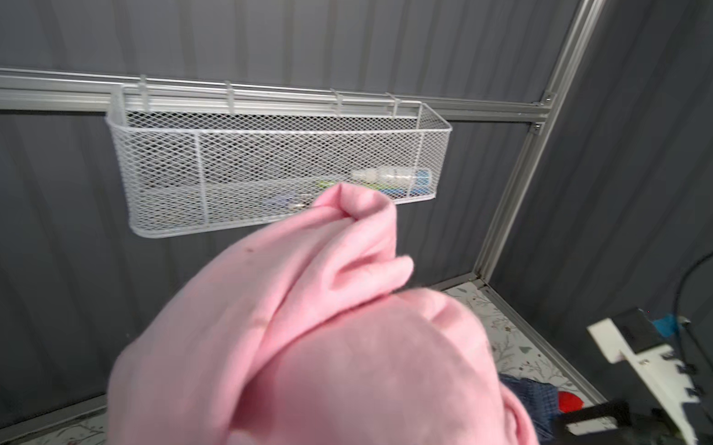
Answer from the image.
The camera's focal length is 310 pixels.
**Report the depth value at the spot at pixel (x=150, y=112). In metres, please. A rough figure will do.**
about 0.34 m

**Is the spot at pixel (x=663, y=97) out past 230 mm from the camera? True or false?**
true

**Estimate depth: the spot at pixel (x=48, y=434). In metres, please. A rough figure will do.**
about 0.49 m

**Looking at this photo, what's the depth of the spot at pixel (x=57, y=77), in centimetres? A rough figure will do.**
about 32 cm

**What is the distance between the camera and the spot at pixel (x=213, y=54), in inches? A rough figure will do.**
about 14 in

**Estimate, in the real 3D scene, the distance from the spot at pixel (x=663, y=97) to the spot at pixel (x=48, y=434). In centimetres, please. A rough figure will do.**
about 110 cm

